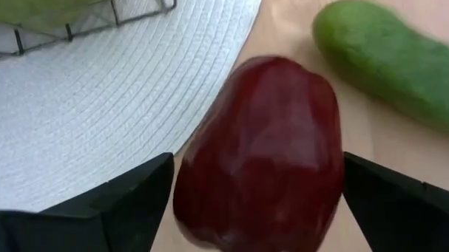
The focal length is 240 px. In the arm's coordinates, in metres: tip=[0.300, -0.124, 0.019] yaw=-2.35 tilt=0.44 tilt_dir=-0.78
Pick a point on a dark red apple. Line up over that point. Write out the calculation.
Dark red apple: at (260, 156)
Where the gripper would land: (254, 161)
Offset right in the picture ≈ 0.000 m
Offset up in the picture ≈ 0.004 m
Picture right, in the arm's axes = (cos(yaw), sin(yaw)) = (cos(-2.35), sin(-2.35)) = (-0.703, -0.711)
Picture up, in the arm's axes = (-sin(yaw), cos(yaw)) = (0.711, -0.703)
Move = offset right * picture right + offset up * picture up = 0.000 * (-0.703, -0.711) + 0.004 * (0.711, -0.703) = (0.003, -0.003) m
Goal = tip + move = (0.300, -0.124) + (0.003, -0.003) = (0.303, -0.127) m
Length of the move = sqrt(0.003^2 + (-0.003)^2) = 0.004 m
Lined up before the move (within 0.02 m)? 0.004 < 0.02, so yes
